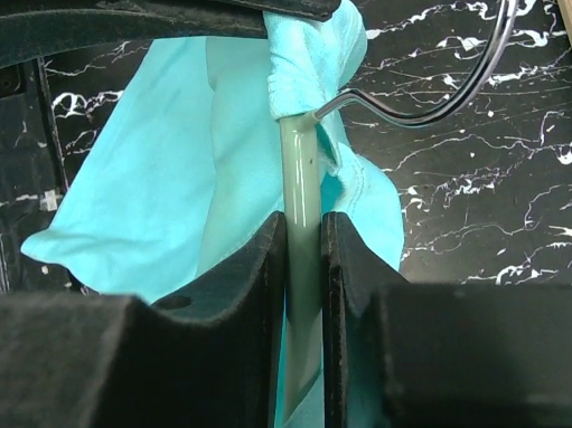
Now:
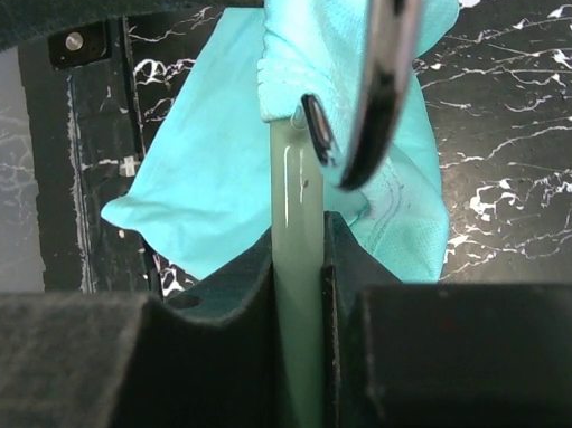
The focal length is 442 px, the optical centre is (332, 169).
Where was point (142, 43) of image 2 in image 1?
[60, 77]
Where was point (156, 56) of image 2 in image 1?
[75, 89]
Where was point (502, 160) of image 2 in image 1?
[408, 170]
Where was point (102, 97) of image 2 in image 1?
[17, 132]
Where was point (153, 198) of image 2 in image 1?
[79, 230]
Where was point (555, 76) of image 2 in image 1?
[446, 96]
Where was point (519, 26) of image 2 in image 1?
[414, 54]
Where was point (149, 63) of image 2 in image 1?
[68, 96]
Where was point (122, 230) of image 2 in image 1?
[46, 265]
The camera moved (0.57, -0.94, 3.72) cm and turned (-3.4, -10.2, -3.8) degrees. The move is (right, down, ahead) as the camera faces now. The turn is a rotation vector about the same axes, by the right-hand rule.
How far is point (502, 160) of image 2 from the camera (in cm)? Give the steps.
Match in image 1: (408, 170)
Lens distortion: small
Without the rotation = (408, 170) rotated by (3.4, 10.2, 3.8) degrees = (493, 151)
Shift in x = 493 - 502 = -9 px, too small to triangulate
Estimated depth ~ 39.5 cm
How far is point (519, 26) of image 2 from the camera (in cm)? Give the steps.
Match in image 1: (414, 54)
Lens distortion: small
Without the rotation = (414, 54) rotated by (3.4, 10.2, 3.8) degrees = (510, 27)
Shift in x = 510 - 519 = -9 px, too small to triangulate
Estimated depth ~ 40.1 cm
